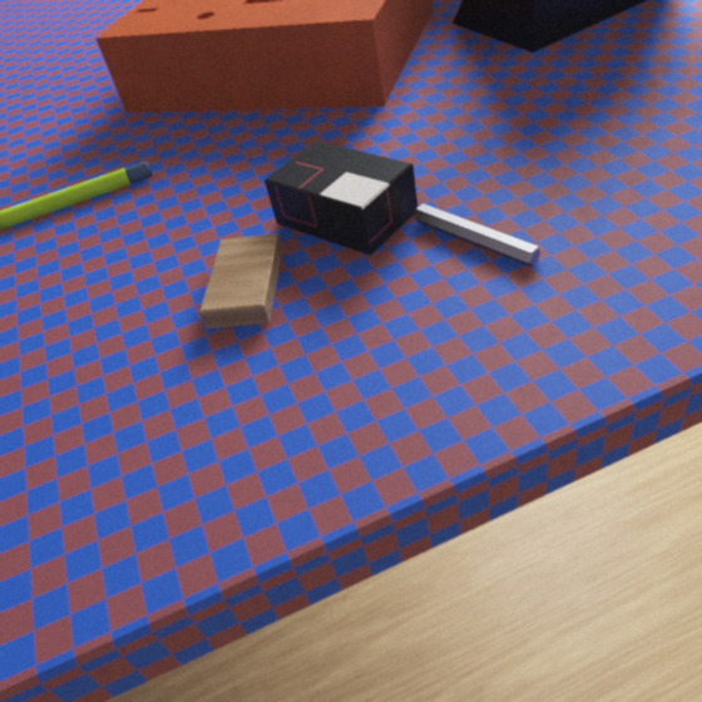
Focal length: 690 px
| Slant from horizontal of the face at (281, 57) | 90 degrees |
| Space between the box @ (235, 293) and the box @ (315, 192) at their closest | 15 mm |
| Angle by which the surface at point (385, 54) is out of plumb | 0 degrees |
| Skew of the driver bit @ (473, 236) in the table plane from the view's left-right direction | 44 degrees |
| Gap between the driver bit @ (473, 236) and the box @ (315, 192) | 4 mm |
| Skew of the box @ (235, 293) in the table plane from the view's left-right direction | 88 degrees |
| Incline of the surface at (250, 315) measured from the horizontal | 90 degrees |
